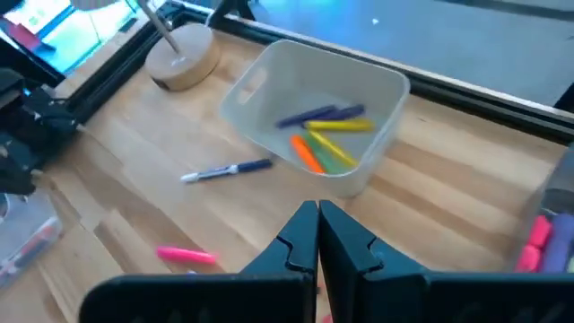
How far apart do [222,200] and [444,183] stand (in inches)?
10.70

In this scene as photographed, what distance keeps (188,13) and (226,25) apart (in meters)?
0.12

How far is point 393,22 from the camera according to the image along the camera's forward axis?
5.453 ft

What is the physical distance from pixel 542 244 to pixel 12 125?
74.4 centimetres

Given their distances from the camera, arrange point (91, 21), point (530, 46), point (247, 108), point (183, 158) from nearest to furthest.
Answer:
1. point (247, 108)
2. point (183, 158)
3. point (530, 46)
4. point (91, 21)

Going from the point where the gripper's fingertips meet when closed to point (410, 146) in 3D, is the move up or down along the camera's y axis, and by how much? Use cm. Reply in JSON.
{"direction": "up", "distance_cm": 3.7}

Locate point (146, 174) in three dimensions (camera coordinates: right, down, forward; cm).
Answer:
(-22.8, 2.0, 45.0)

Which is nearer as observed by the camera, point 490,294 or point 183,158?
point 490,294

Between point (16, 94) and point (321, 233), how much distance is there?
24.30 inches

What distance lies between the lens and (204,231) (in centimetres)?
37.6

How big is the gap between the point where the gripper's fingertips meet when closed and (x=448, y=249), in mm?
241

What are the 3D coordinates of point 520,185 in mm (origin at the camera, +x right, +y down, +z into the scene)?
(235, 24, 297)

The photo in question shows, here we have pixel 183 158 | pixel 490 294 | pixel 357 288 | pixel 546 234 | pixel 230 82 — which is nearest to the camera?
pixel 490 294

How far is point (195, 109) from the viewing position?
0.49 meters

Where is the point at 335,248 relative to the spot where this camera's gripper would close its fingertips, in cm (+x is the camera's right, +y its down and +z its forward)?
(0.1, 0.4, -3.3)

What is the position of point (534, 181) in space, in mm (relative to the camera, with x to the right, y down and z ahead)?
(248, 20, 295)

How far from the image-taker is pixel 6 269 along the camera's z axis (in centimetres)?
41.4

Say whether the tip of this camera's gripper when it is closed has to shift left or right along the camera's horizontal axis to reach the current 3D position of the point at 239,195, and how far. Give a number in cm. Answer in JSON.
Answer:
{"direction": "left", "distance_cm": 8.2}

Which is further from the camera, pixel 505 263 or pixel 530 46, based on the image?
pixel 530 46

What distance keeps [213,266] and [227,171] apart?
12.2 cm

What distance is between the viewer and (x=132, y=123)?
1.700 feet

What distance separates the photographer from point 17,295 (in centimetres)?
41.0

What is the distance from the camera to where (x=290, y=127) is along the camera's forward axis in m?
0.41

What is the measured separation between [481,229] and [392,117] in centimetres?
14.3

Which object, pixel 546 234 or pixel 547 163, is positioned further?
pixel 547 163

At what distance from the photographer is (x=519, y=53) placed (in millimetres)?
1341

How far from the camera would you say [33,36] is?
8.302 ft
